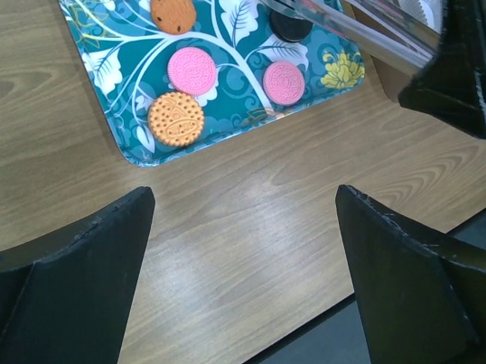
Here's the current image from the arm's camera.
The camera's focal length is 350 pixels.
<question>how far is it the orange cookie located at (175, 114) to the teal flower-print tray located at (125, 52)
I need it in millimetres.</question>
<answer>69 millimetres</answer>
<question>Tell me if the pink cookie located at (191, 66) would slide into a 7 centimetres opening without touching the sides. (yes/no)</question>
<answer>Yes</answer>
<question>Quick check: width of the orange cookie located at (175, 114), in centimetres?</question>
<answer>4.7 centimetres</answer>
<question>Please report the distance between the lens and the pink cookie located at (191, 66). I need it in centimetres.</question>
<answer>32.0 centimetres</answer>
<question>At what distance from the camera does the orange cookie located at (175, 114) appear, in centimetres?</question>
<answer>30.5 centimetres</answer>
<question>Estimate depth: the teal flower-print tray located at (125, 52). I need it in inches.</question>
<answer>12.0 inches</answer>
